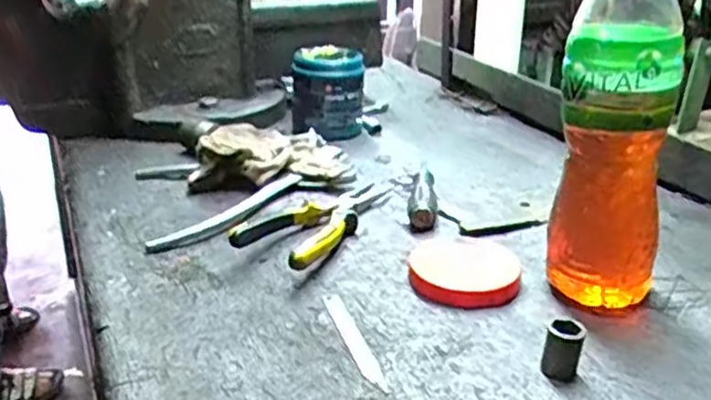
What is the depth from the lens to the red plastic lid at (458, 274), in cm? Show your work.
Edges: (408, 272), (521, 274)
Real span across the view ≈ 9.2 cm
Apparent span = √((521 - 408)² + (274 - 272)²) = 113 px
Focal length ≈ 690 px
Depth = focal length · real span / apparent span = 690 · 9.2 / 113 = 56.2 cm
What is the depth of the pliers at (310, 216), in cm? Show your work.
Edges: (230, 244), (393, 189)
Real span across the view ≈ 16.3 cm
Apparent span = √((393 - 230)² + (244 - 189)²) = 172 px
Depth = focal length · real span / apparent span = 690 · 16.3 / 172 = 65.4 cm
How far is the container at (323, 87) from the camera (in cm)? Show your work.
Edges: (328, 44), (328, 141)
Real span across the view ≈ 12.3 cm
Apparent span = 141 - 44 = 97 px
Depth = focal length · real span / apparent span = 690 · 12.3 / 97 = 87.5 cm
